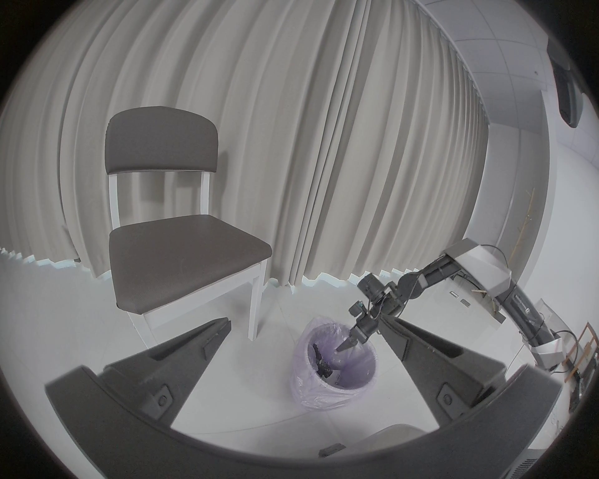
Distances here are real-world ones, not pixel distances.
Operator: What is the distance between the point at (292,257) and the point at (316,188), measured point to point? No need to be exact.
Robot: 39cm
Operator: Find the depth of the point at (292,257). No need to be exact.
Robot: 90cm
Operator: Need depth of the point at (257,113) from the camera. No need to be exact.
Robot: 56cm
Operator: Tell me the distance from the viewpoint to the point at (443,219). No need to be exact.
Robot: 143cm
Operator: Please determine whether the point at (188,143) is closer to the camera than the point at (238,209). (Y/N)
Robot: Y
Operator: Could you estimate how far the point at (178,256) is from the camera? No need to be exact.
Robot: 29cm
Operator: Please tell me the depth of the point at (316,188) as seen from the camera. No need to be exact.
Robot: 77cm
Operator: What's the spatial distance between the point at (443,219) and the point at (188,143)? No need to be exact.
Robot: 224cm
